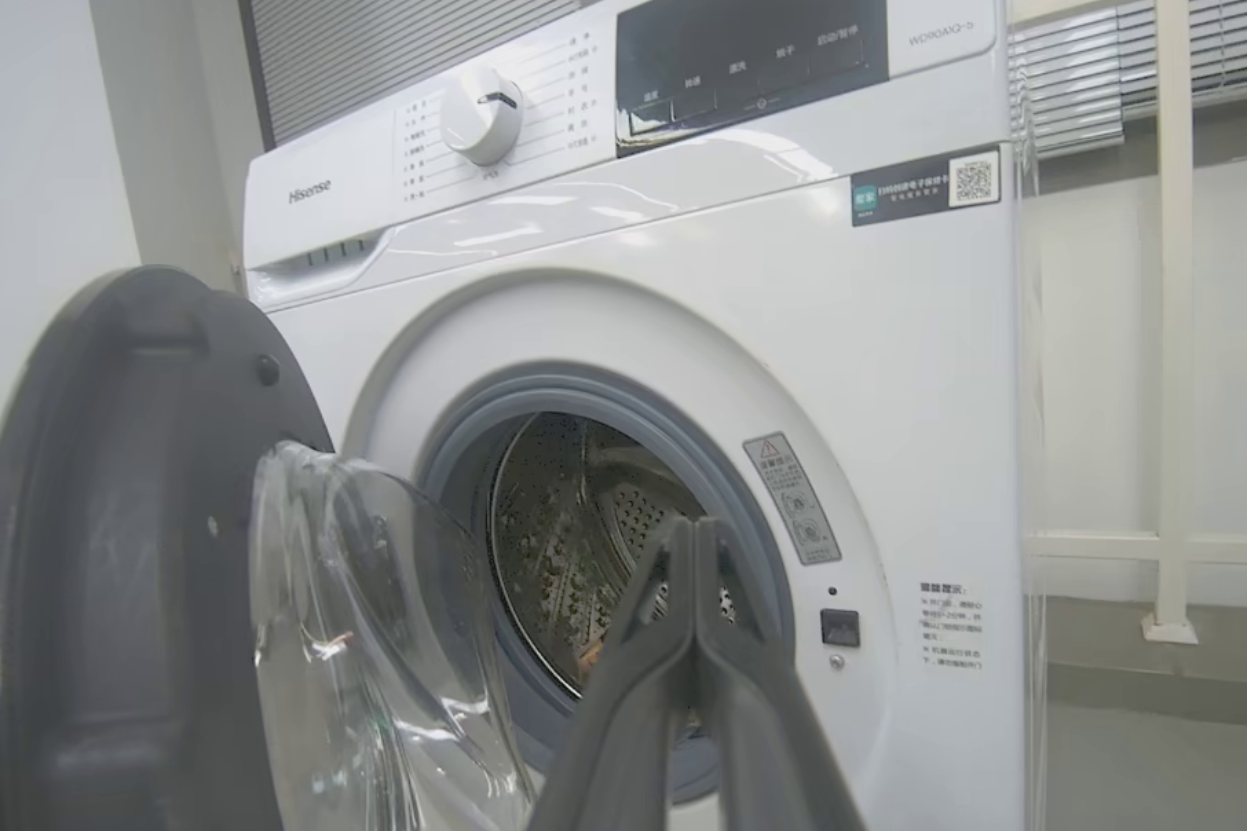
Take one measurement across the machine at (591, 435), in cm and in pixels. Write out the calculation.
Real size ≈ 34.5 cm
Endpoints: (169, 444), (1017, 426)
Size in pixels = √((1017 - 169)² + (444 - 426)²) = 848 px
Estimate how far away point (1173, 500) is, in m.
1.055
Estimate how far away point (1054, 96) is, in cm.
111.1
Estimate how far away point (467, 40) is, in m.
1.383
